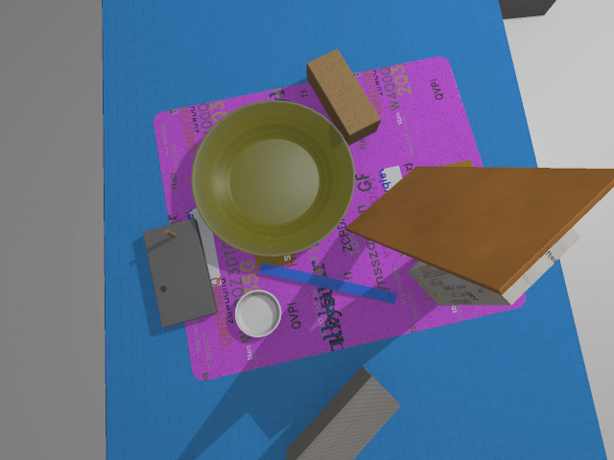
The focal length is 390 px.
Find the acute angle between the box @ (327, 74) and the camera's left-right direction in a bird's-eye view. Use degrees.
62 degrees
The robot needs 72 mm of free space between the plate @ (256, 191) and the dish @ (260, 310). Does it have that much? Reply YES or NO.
NO
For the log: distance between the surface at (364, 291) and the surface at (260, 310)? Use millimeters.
116 mm
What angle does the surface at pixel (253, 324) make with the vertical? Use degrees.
88 degrees
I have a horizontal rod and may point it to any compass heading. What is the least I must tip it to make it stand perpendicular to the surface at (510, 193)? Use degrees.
27 degrees
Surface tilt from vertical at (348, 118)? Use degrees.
90 degrees
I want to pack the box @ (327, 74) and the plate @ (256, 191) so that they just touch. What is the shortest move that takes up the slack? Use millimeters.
4 mm
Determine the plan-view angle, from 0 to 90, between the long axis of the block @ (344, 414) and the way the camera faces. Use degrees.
44 degrees
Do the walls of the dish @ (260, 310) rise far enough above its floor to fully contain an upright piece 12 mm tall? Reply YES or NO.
NO
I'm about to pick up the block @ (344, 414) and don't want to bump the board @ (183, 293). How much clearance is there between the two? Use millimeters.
151 mm
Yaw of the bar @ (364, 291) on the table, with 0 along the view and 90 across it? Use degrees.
77 degrees
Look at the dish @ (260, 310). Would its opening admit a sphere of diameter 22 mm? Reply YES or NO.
YES
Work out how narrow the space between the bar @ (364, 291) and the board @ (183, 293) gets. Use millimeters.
54 mm
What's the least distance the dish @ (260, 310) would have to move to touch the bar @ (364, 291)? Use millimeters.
18 mm
